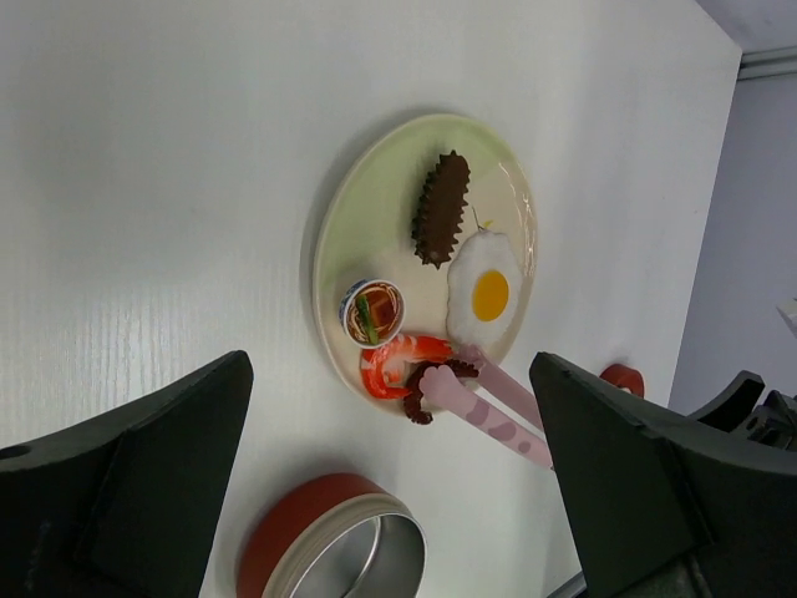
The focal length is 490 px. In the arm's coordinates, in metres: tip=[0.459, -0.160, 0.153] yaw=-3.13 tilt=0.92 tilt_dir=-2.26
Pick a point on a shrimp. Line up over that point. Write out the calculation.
Shrimp: pixel (380, 364)
Going straight down, the gripper lands at: (221, 295)
Gap right in the picture ≈ 0.094 m
Gap up in the picture ≈ -0.054 m
Picture right, in the arm's axes = (cos(yaw), sin(yaw)) = (cos(-3.13), sin(-3.13)) = (-1.000, -0.012)
Picture up, in the arm's axes = (-sin(yaw), cos(yaw)) = (0.012, -1.000)
Move = gap right · picture right + gap up · picture up = 0.094 · (-1.000, -0.012) + (-0.054) · (0.012, -1.000) = (-0.095, 0.053) m
Goal = tip + move = (0.459, -0.160) + (-0.095, 0.053) = (0.364, -0.107) m
Length of the move = √((-0.095)² + 0.053²) = 0.109 m
Lined up to begin with (within 0.02 m)? 0.109 ≥ 0.02, so no
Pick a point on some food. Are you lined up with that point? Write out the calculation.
Food: pixel (486, 277)
Going straight down, the gripper lands at: (221, 295)
Gap right in the picture ≈ 0.194 m
Gap up in the picture ≈ -0.006 m (measured in the arm's xy plane; from this camera angle, the point appears above the landing spot)
Picture right, in the arm's axes = (cos(yaw), sin(yaw)) = (cos(-3.13), sin(-3.13)) = (-1.000, -0.012)
Picture up, in the arm's axes = (-sin(yaw), cos(yaw)) = (0.012, -1.000)
Move = gap right · picture right + gap up · picture up = 0.194 · (-1.000, -0.012) + (-0.006) · (0.012, -1.000) = (-0.194, 0.004) m
Goal = tip + move = (0.459, -0.160) + (-0.194, 0.004) = (0.265, -0.156) m
Length of the move = √((-0.194)² + 0.004²) = 0.194 m
Lined up (within 0.02 m)? 0.194 ≥ 0.02, so no
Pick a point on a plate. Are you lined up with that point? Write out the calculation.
Plate: pixel (364, 242)
Going straight down, the gripper lands at: (221, 295)
Gap right in the picture ≈ 0.086 m
Gap up in the picture ≈ 0.024 m
Picture right, in the arm's axes = (cos(yaw), sin(yaw)) = (cos(-3.13), sin(-3.13)) = (-1.000, -0.012)
Picture up, in the arm's axes = (-sin(yaw), cos(yaw)) = (0.012, -1.000)
Move = gap right · picture right + gap up · picture up = 0.086 · (-1.000, -0.012) + 0.024 · (0.012, -1.000) = (-0.086, -0.025) m
Goal = tip + move = (0.459, -0.160) + (-0.086, -0.025) = (0.373, -0.185) m
Length of the move = √((-0.086)² + (-0.025)²) = 0.090 m
Lined up (within 0.02 m)? 0.090 ≥ 0.02, so no
